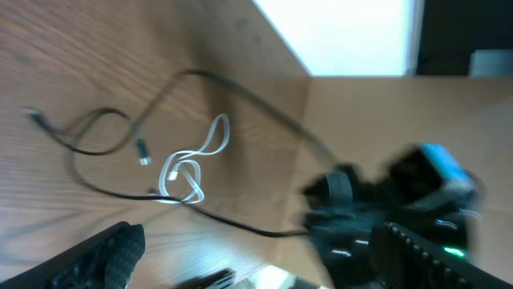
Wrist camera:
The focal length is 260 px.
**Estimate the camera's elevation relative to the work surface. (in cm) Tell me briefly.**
The camera is at 39.5 cm.

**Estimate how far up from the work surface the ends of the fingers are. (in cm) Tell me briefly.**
The tips are 35.3 cm up.

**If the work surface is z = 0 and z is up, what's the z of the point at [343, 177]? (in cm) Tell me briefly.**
Its height is 35.3 cm.

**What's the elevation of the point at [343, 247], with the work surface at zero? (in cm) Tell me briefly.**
Its height is 36.4 cm.

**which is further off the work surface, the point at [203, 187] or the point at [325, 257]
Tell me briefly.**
The point at [325, 257] is higher.

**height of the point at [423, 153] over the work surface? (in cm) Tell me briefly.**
It's 40.8 cm up.

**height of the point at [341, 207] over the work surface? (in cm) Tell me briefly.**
It's 36.0 cm up.

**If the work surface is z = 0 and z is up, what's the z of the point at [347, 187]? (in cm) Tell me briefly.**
Its height is 35.9 cm.

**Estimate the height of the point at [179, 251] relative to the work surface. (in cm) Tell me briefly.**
Its height is 0.0 cm.

